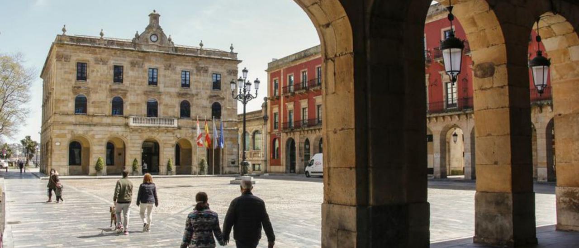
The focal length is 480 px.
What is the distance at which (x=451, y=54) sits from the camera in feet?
22.2

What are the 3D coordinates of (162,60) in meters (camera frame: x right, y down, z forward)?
(-11.81, -5.90, 44.62)

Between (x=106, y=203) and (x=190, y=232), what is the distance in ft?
40.1

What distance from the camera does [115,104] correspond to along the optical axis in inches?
1674

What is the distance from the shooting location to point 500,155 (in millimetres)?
7238

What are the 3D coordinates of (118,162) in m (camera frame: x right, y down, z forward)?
(-15.78, 3.52, 44.34)

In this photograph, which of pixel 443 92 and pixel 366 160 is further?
pixel 443 92

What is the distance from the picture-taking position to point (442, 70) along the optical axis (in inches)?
1278

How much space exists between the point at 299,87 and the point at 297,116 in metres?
2.88

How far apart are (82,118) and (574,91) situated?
3945 centimetres

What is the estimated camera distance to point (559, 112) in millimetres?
8781

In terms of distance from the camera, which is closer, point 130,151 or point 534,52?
point 534,52

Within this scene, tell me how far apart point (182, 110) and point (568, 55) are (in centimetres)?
3981

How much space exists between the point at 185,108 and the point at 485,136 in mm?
40294

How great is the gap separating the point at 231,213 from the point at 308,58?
4028 cm

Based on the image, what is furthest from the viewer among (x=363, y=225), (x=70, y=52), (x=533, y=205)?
(x=70, y=52)

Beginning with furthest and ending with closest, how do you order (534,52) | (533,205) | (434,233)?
(534,52)
(434,233)
(533,205)

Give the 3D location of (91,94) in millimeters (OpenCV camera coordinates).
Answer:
(-17047, -2546, 41344)

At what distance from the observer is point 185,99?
149ft

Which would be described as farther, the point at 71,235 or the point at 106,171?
the point at 106,171

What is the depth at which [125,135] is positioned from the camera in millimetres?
42312

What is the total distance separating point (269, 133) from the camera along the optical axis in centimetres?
5047

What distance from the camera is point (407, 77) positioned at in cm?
600
